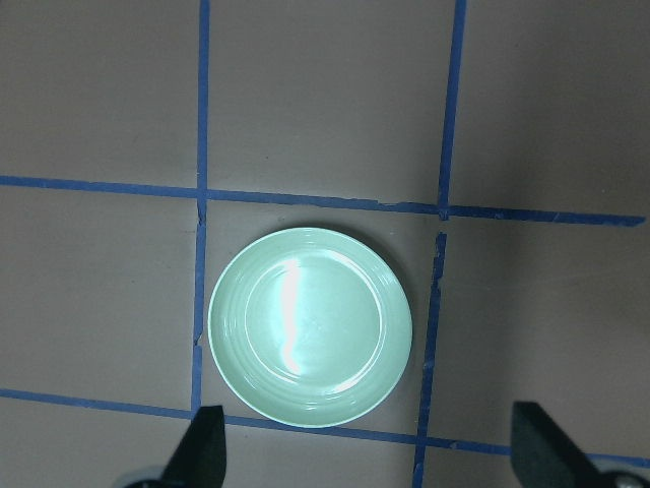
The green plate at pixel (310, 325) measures 21 cm across.
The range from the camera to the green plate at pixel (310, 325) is 49 cm.
